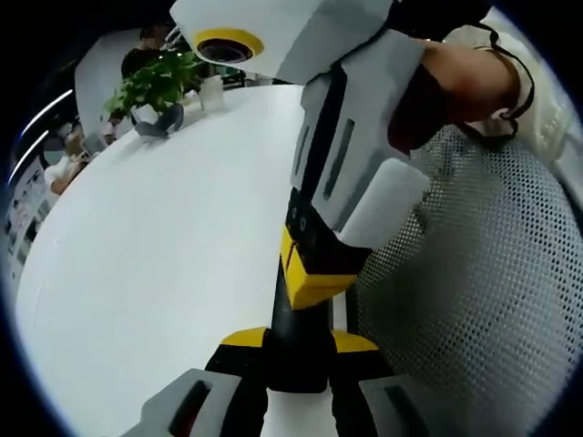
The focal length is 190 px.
Along the viewing direction, how far away is the long black remote control at x=293, y=320? Answer: 0.114 metres.
Along the viewing direction, how far away is the spot at x=292, y=330? Answer: 0.110 metres.
Along the viewing direction, how far away is the spot at x=255, y=252? Answer: 0.167 metres.
